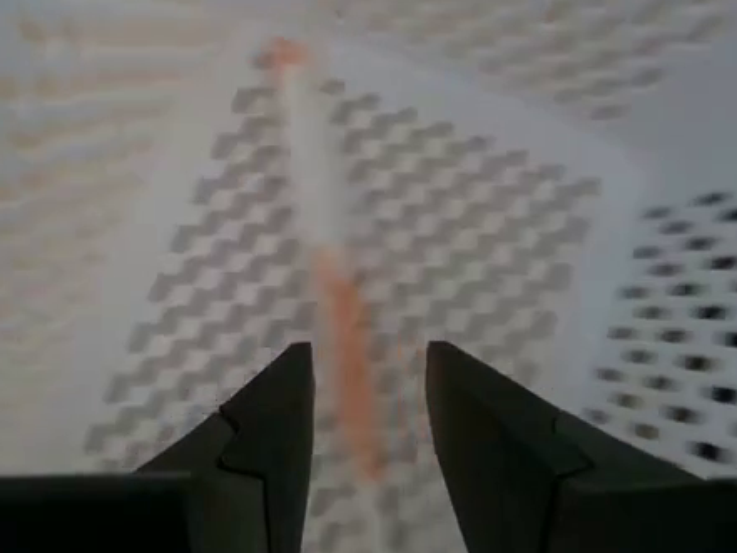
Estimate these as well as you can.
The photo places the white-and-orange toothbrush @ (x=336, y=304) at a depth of 6 inches.
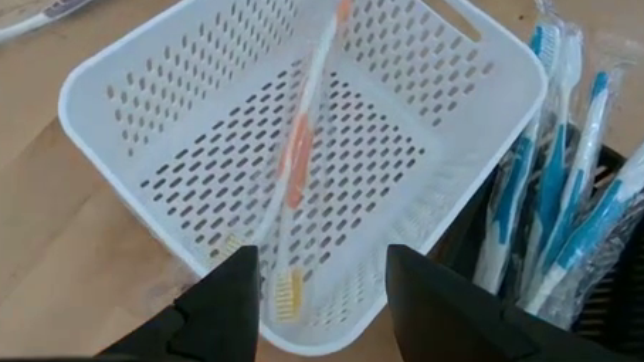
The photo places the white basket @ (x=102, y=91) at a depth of 8 inches.
